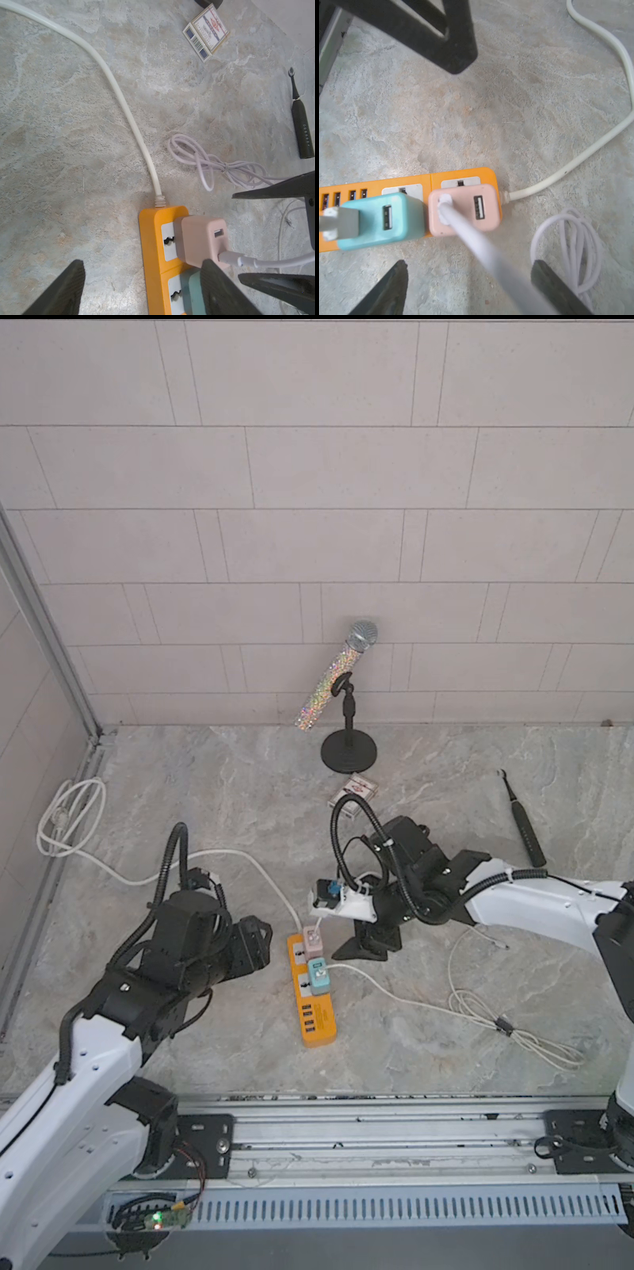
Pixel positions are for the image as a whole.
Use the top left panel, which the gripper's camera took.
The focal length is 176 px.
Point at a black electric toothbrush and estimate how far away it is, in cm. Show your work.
Pixel: (302, 122)
Edges: (289, 68), (307, 158)
Size in pixels = sqrt((307 - 289)^2 + (158 - 68)^2) = 92 px
True size: about 21.7 cm
Distance from the camera = focal length * true size / size in pixels = 176 * 21.7 / 92 = 41.5 cm
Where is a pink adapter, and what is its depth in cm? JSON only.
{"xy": [201, 240], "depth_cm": 16.3}
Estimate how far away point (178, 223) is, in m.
0.179
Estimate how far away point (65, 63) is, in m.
0.185
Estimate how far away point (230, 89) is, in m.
0.321
